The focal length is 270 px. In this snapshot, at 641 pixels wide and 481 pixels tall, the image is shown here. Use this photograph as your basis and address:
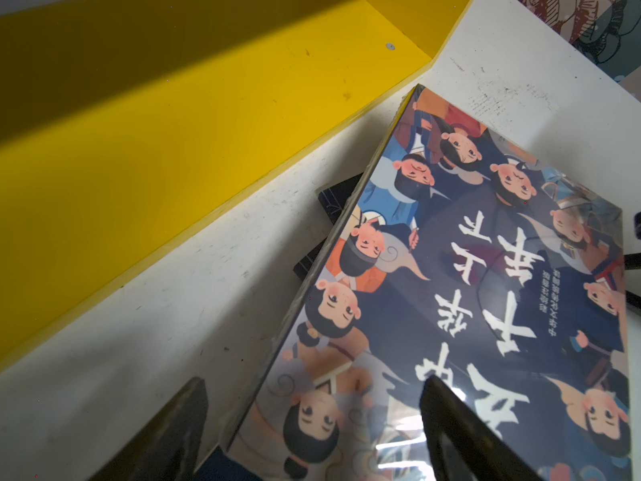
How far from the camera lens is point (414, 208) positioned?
161 millimetres

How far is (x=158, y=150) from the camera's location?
0.169 meters

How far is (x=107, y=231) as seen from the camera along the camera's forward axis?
0.146 meters

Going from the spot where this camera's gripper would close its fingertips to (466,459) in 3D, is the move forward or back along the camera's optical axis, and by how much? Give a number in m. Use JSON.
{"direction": "back", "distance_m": 0.024}

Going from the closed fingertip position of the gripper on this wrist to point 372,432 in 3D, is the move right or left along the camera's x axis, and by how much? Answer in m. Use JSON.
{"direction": "right", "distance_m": 0.025}

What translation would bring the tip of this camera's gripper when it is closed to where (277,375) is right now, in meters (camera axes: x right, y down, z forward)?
(-0.015, 0.004, 0.018)

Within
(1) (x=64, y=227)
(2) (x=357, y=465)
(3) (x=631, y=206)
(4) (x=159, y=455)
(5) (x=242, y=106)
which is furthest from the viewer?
(3) (x=631, y=206)

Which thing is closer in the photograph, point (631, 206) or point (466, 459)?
point (466, 459)

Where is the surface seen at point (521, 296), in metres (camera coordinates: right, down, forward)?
(0.113, 0.029, 0.156)

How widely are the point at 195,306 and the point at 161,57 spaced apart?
0.174 meters

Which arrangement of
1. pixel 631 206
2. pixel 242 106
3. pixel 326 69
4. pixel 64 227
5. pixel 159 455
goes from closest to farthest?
pixel 159 455, pixel 64 227, pixel 242 106, pixel 326 69, pixel 631 206

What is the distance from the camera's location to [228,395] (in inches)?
5.67

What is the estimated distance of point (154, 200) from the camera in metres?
0.158

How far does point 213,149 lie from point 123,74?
8.3cm

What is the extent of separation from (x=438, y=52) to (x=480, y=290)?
0.241 m

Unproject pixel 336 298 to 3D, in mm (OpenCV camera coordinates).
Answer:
(7, 26, 130)

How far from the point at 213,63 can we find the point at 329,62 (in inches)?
3.85

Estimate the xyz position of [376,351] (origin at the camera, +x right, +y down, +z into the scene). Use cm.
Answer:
(2.6, 4.8, 12.6)

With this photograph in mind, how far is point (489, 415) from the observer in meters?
0.127

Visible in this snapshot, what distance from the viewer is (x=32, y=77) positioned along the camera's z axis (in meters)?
0.166

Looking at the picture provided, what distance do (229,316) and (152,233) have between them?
0.206 feet

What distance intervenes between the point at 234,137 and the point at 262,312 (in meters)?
0.114

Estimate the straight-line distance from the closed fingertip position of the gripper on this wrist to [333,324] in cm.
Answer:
3.5

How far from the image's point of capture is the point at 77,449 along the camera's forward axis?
12.2cm

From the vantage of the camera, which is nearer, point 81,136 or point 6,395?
point 6,395

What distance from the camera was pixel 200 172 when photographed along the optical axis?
6.74 inches
